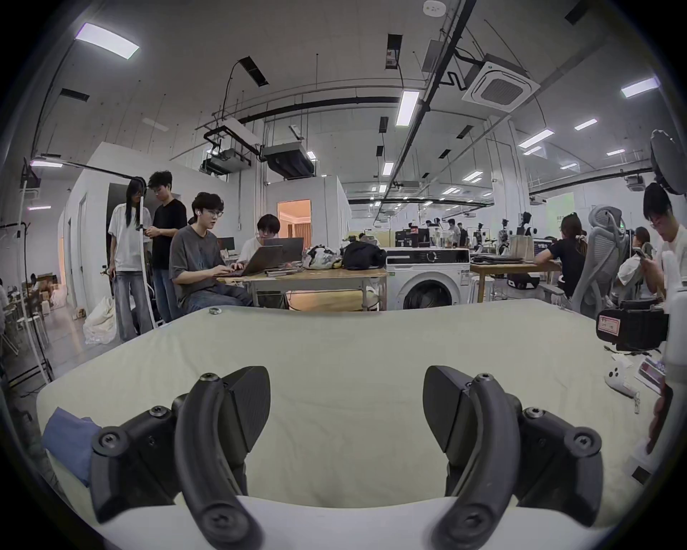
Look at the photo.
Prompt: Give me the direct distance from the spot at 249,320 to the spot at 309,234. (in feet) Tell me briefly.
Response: About 19ft apart.

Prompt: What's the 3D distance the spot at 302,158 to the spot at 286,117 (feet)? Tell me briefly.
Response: My estimate is 6ft.

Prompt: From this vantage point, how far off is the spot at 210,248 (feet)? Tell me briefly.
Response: About 4ft from the camera.

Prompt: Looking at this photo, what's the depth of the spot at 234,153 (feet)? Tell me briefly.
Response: 14ft from the camera.

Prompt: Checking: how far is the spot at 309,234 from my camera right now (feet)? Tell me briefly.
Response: I'd estimate 21ft.

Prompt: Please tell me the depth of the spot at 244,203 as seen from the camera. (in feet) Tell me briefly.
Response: It's roughly 18ft from the lens.

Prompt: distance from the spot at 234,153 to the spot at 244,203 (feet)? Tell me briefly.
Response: 5ft or so.

